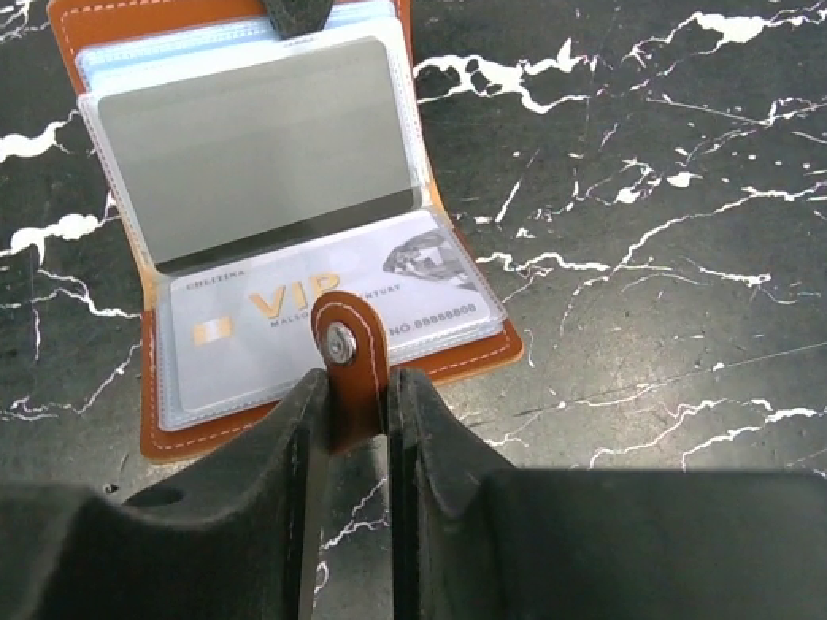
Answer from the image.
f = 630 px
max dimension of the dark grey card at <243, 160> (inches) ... 3.4
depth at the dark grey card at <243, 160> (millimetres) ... 189
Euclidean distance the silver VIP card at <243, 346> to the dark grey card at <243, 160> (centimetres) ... 5.8
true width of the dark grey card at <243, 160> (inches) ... 2.1
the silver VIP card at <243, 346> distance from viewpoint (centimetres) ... 17.2
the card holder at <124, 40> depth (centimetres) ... 16.8
